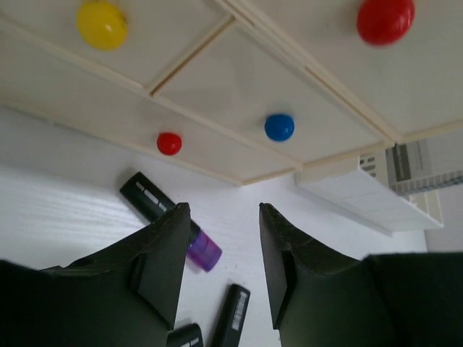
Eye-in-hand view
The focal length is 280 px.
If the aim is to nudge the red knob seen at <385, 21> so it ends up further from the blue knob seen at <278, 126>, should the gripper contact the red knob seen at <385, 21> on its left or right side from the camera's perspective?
left
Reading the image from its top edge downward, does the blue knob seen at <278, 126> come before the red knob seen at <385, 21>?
no
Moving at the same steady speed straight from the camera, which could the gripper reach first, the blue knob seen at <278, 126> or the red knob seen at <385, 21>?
the red knob
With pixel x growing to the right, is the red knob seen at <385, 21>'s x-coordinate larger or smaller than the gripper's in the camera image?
larger
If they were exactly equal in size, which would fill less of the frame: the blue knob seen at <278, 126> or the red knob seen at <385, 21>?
the blue knob
